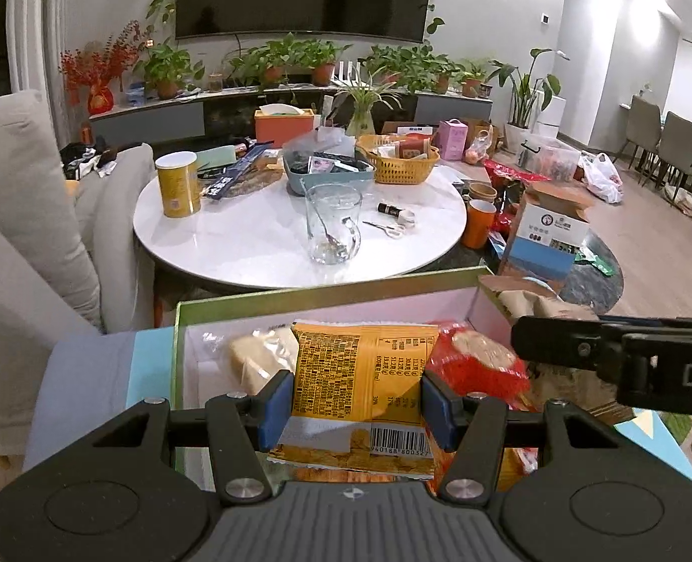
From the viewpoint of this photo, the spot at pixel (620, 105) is 3.119 meters away.
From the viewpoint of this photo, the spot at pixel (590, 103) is 3.101 meters away.
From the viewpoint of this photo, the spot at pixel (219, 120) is 1.976 meters away.
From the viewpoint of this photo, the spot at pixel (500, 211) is 0.865 meters away.
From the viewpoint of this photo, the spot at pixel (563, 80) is 2.981 meters away.
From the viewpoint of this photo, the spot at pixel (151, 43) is 1.629 meters away.
